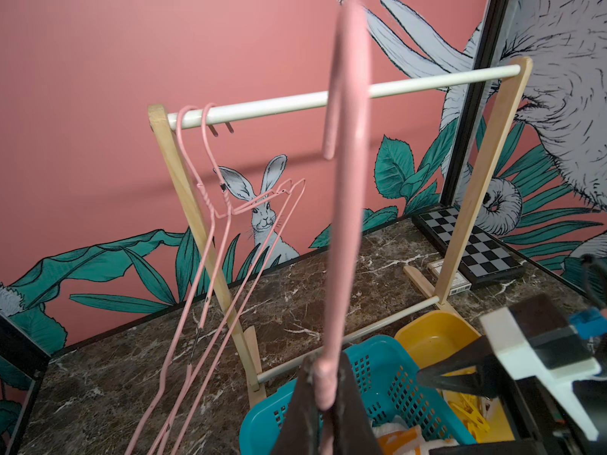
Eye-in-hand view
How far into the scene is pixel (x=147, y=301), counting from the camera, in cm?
64.2cm
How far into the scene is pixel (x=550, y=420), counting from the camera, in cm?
17.0cm
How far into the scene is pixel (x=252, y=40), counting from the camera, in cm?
47.4cm
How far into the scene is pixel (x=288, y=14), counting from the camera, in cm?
47.9cm
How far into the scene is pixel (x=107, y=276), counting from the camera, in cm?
57.4cm
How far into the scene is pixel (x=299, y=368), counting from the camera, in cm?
50.2cm
